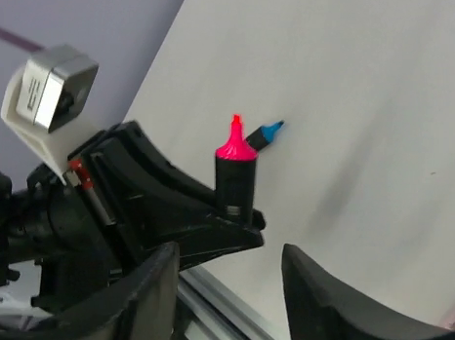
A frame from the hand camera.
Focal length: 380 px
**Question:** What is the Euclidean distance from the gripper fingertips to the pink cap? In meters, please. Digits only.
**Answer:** 0.101

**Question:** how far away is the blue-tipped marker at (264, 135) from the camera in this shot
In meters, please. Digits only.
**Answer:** 0.471

